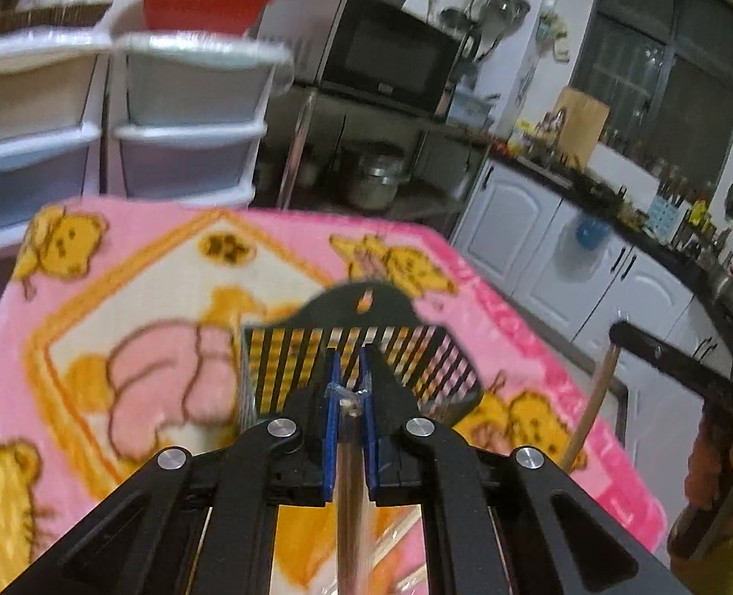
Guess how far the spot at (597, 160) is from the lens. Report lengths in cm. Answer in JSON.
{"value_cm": 164.1}
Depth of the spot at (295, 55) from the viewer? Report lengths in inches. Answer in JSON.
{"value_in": 27.2}
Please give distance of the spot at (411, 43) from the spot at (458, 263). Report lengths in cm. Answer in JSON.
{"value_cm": 57.4}
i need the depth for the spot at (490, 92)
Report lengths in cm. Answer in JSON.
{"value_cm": 166.1}
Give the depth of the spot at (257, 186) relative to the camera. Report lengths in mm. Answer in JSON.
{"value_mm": 976}
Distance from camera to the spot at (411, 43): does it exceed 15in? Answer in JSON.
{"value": true}
